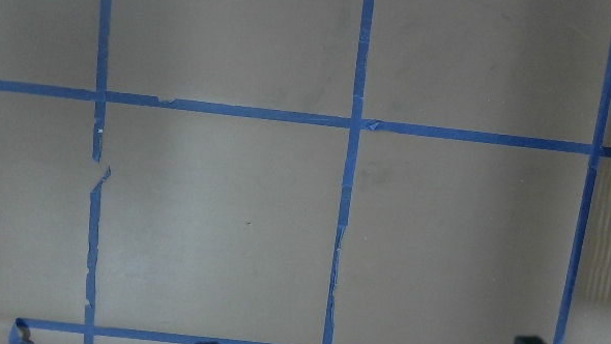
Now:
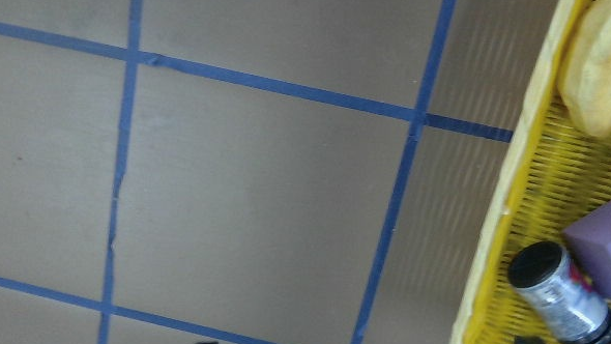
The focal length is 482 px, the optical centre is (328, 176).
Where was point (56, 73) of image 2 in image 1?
[287, 145]
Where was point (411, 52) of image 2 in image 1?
[587, 99]
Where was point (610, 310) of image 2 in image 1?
out of view
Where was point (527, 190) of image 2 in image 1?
out of view
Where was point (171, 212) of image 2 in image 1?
[387, 256]
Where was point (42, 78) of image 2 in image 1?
[275, 150]
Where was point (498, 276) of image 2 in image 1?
out of view
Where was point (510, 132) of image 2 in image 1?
out of view
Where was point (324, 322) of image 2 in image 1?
hidden
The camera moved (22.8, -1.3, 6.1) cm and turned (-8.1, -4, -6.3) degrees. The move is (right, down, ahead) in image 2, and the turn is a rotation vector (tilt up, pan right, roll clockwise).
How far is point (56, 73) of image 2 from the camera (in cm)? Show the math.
Same point in image 1: (287, 145)
Lens distortion: small
Without the rotation = (287, 145) rotated by (8.1, 4, 6.3) degrees = (328, 73)
Parallax in x = 328 - 56 = 272 px
Pixels from centre = 328 - 328 = 0 px
Depth = (focal length * move right - pixels from centre * move ahead) / parallax = (482 * 22.8 - 0 * 6.1) / 272 = (10989.6 - 0) / 272 = 10989.6 / 272 = 40.4 cm
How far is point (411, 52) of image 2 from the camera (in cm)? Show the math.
Same point in image 1: (587, 99)
Lens distortion: small
Without the rotation = (587, 99) rotated by (8.1, 4, 6.3) degrees = (652, 56)
Parallax in x = 652 - 411 = 241 px
Pixels from centre = 652 - 328 = 324 px
Depth = (focal length * move right - pixels from centre * move ahead) / parallax = (482 * 22.8 - 324 * 6.1) / 241 = (10989.6 - 1976.4) / 241 = 9013.2 / 241 = 37.4 cm
